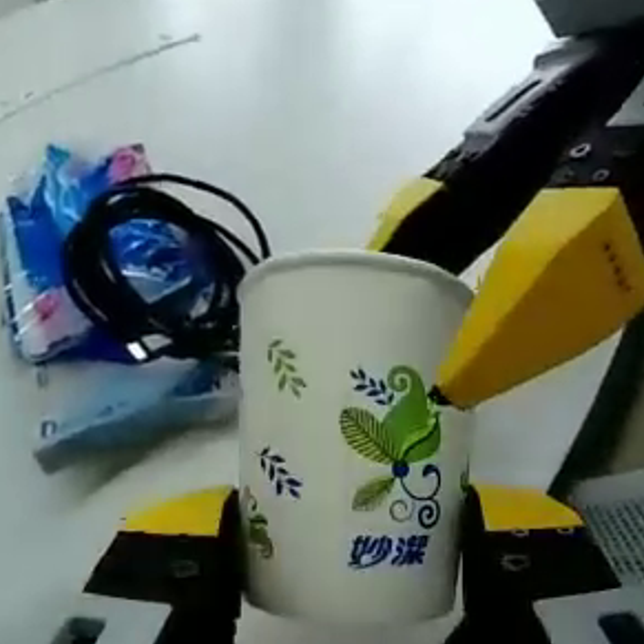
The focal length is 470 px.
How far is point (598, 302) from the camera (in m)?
0.080
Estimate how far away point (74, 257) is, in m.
0.181
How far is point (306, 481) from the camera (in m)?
0.086
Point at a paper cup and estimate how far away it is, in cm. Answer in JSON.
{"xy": [350, 456], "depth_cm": 8.7}
